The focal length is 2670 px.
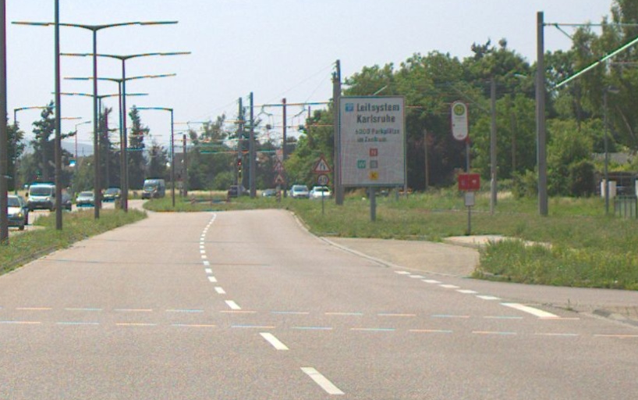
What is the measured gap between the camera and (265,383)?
21.2m

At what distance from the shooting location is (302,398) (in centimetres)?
1974

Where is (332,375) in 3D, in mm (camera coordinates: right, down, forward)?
(114, 1443, 22177)

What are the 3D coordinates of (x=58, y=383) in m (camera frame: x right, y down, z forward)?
(-2.05, 1.44, 21.00)

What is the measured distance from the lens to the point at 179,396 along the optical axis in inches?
787

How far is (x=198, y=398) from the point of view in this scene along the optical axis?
1957cm

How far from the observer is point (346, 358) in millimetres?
24773

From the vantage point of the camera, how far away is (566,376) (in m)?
22.3

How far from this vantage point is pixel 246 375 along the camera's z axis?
2206 centimetres

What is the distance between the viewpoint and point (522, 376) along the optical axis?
22297 mm

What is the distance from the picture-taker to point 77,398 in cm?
1954
